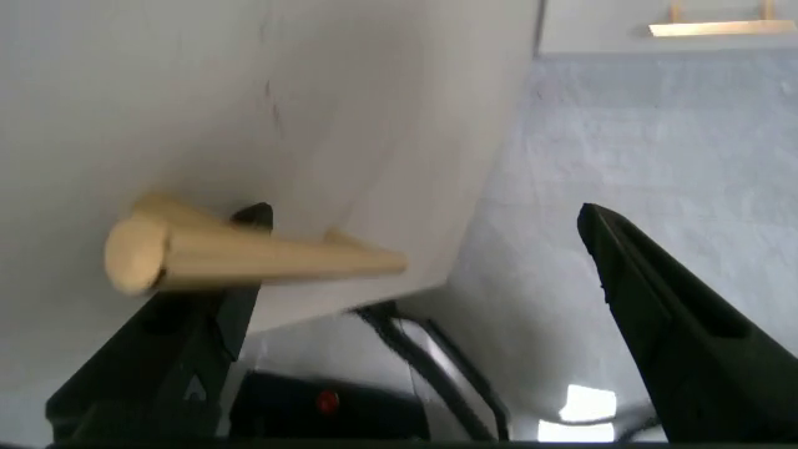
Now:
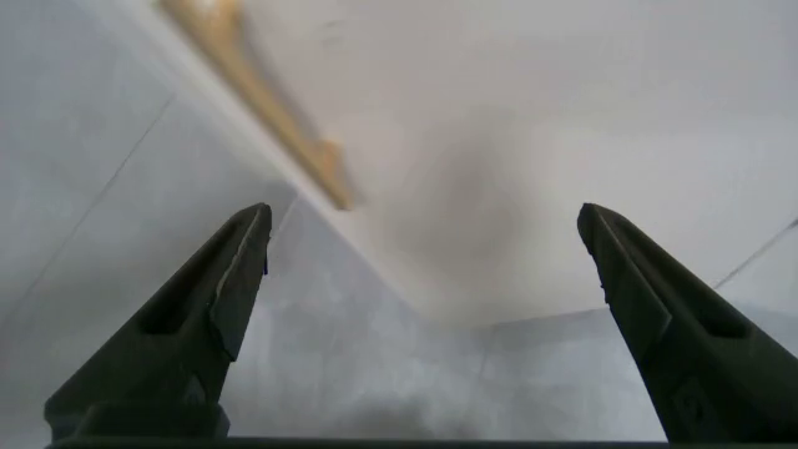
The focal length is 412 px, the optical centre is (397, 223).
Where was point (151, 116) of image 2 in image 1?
out of view
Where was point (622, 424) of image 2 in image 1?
[489, 190]
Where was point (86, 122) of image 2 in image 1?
out of view
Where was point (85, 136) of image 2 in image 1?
out of view
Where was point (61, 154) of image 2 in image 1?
out of view
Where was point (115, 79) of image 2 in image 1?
out of view
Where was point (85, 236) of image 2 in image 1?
out of view
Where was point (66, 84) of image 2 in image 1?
out of view
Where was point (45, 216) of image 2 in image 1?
out of view
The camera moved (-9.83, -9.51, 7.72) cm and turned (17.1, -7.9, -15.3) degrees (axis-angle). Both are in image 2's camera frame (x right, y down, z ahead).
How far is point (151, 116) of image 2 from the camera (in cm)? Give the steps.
Match in image 1: out of view, so can't triangulate
Depth by eye ≈ 68.3 cm
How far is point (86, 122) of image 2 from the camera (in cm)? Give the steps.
Match in image 1: out of view, so can't triangulate
Depth by eye ≈ 61.7 cm
